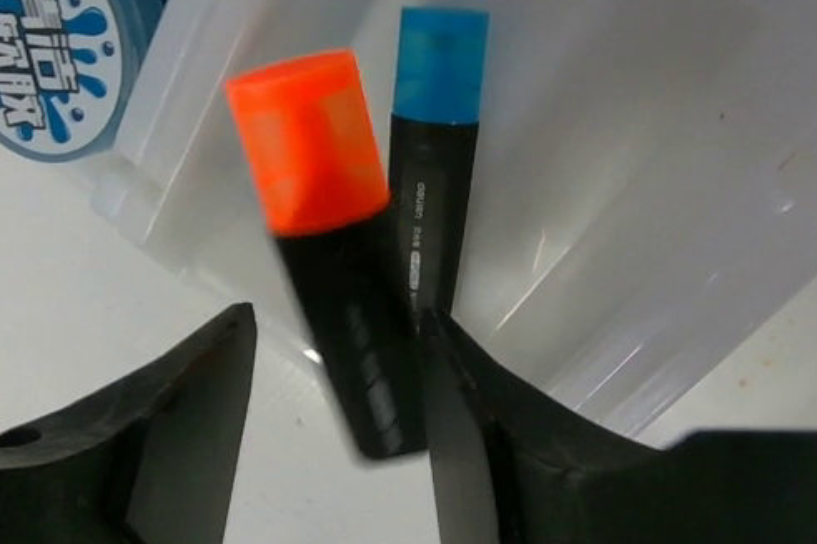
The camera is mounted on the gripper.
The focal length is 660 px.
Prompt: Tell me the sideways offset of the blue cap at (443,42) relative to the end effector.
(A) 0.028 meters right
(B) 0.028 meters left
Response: A

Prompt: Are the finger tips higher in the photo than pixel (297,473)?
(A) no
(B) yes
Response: B

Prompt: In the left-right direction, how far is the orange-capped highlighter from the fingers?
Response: 0.006 meters left

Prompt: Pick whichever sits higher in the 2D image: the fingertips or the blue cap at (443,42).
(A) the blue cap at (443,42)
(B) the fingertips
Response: A

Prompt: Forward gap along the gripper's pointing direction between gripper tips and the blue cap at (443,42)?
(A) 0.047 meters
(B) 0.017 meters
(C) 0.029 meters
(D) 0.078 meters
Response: D

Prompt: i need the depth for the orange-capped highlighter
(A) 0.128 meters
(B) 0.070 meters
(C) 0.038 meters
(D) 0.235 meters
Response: A

